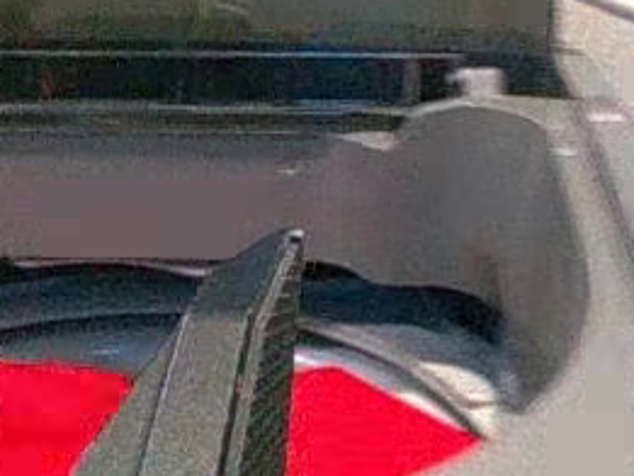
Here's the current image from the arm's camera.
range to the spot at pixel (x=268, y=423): 8.8 centimeters.
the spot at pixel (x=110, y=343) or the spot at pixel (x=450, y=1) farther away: The spot at pixel (x=110, y=343).
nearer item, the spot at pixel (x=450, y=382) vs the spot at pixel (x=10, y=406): The spot at pixel (x=10, y=406).
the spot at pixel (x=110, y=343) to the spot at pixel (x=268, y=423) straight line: 45.2 centimeters.
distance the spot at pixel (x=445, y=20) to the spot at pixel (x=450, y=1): 0.9 centimeters.
